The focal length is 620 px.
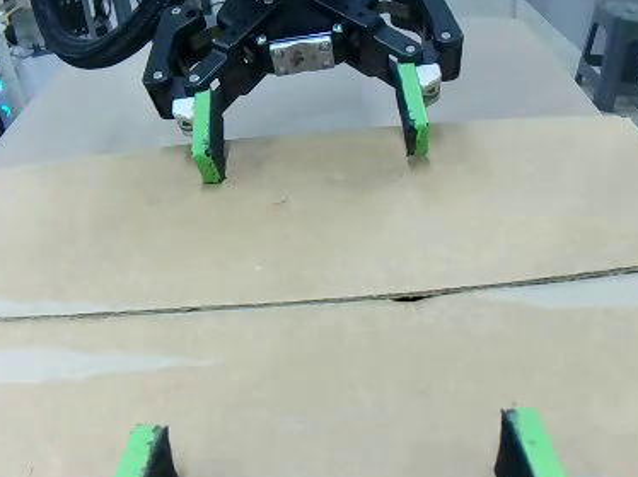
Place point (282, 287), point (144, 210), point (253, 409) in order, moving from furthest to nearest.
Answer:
point (144, 210) > point (282, 287) > point (253, 409)

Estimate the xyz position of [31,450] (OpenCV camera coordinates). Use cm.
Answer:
(-8.8, 6.5, 16.8)

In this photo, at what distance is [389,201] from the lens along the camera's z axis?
25.1 centimetres

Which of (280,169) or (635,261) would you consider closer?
(635,261)

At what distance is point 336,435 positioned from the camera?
0.538 ft

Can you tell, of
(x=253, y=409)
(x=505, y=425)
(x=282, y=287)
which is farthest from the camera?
(x=282, y=287)

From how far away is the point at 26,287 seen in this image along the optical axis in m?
0.23

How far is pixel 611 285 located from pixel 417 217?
0.08 m

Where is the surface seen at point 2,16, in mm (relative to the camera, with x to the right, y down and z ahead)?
(-1139, -812, 1940)

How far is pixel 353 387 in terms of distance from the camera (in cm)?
17.7

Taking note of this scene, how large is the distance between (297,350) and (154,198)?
0.383ft

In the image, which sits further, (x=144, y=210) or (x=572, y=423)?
(x=144, y=210)

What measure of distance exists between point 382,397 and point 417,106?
5.62 inches

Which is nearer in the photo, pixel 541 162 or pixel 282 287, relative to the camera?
pixel 282 287

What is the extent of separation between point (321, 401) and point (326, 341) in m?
0.02

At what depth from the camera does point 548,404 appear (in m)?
0.16

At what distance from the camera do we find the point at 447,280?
210mm

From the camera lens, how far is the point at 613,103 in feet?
7.36

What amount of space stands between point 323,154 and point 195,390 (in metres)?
0.14

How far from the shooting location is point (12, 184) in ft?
0.98

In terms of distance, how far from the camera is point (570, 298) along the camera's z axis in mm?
197

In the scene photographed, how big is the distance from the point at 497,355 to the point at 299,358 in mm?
61

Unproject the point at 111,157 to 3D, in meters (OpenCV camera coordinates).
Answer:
(-0.108, -0.043, 0.308)
